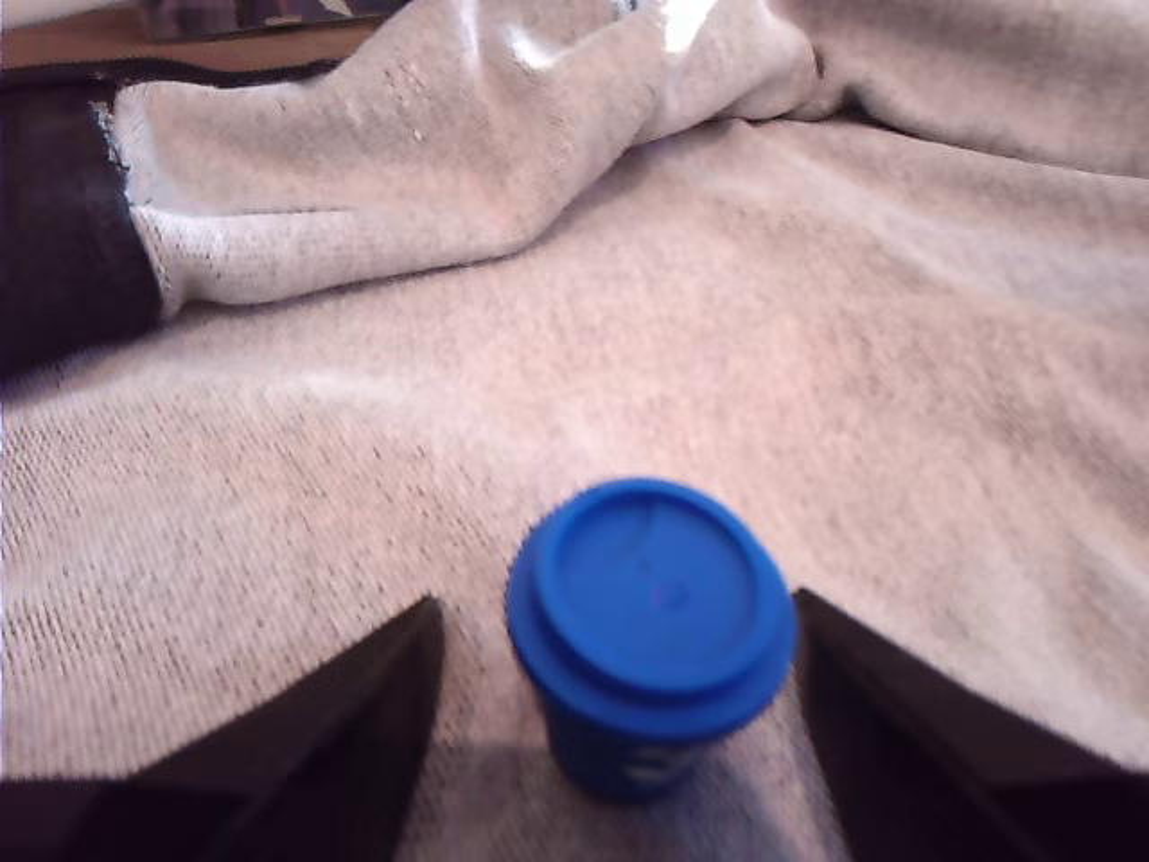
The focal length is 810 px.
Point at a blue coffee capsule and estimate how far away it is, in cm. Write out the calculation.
Position in the image: (647, 613)
Opposite edges: (544, 520), (728, 735)
Apparent span = √((728 - 544)² + (735 - 520)²) = 283 px
Real span ≈ 3.2 cm
Distance from the camera = focal length · real span / apparent span = 810 · 3.2 / 283 = 9.2 cm
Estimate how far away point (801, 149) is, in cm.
27.0
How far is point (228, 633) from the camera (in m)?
0.131
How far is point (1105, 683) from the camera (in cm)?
13.5
